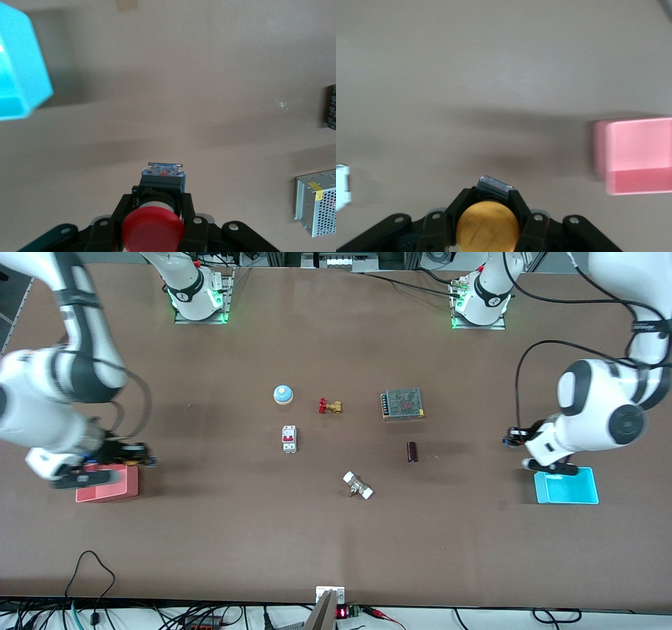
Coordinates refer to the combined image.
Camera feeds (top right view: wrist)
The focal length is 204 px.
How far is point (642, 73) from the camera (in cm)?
33.3
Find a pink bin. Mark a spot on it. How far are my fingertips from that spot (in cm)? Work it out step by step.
Where the fingertips would meet: pixel (491, 200), depth ≈ 16.4 cm
Pink bin: pixel (638, 155), depth ≈ 35.3 cm
Forward = object depth - fingertip depth = 35.3 - 16.4 = 18.9 cm
Right of the fingertips ≈ 24.3 cm
Down from the fingertips ≈ -1.0 cm
Total distance = sqrt(forward^2 + right^2 + down^2) = sqrt(18.9^2 + 24.3^2 + (-1.0)^2) = 30.8 cm
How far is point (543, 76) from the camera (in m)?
0.342
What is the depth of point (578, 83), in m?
0.341
